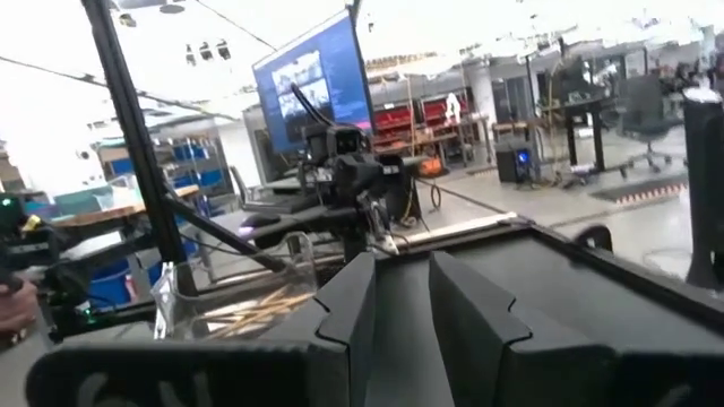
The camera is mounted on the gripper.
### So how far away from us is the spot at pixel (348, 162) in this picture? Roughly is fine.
about 0.58 meters

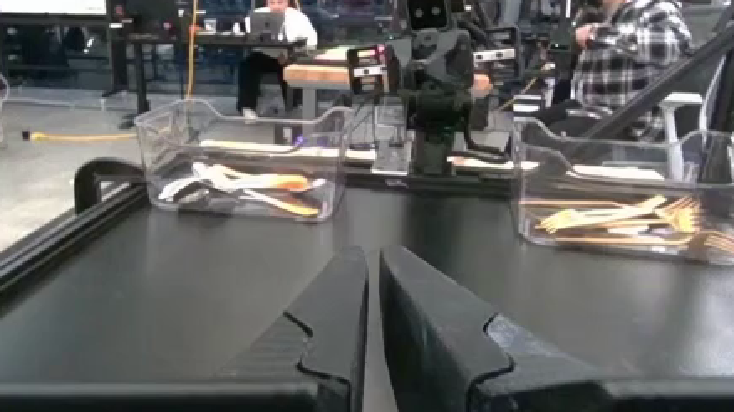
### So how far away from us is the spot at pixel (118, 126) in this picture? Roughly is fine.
about 4.18 meters

